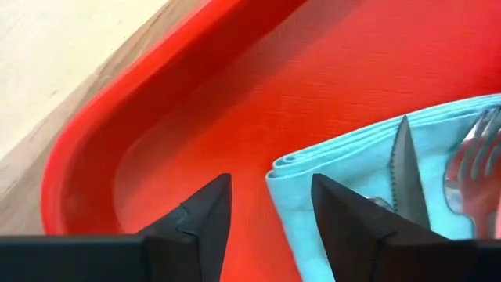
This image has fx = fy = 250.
left/right shift for the fork: 9.9 cm to the right
move to the folded teal napkin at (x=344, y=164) in tool frame: 3.5 cm to the right / 0.3 cm up / 1.7 cm forward
the fork vertical displacement from fingertip boresight, wrist camera: 0.6 cm up
the fork forward distance from tips along the gripper's pointing direction: 2.0 cm
the knife separation from fingertips: 6.9 cm
